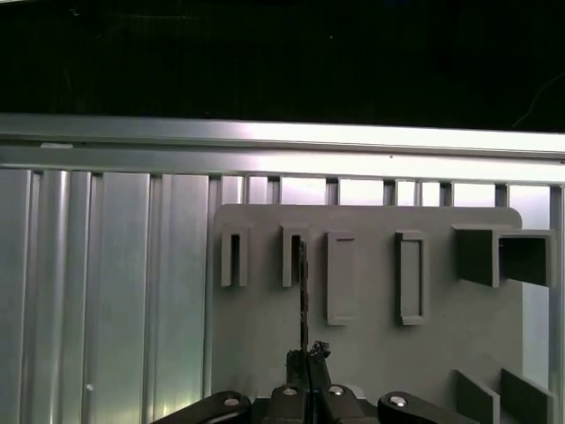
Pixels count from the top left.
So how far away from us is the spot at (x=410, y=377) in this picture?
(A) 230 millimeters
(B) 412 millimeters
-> A
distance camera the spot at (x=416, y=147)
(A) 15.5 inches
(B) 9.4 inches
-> B
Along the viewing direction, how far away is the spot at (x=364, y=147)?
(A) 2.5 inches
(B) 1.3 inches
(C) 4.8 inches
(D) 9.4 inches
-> D
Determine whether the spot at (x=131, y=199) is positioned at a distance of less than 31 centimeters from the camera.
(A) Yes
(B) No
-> A
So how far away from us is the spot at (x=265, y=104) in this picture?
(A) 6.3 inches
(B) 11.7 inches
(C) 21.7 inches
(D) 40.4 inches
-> D
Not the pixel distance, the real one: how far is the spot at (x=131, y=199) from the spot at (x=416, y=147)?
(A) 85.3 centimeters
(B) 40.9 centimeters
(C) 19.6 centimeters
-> C
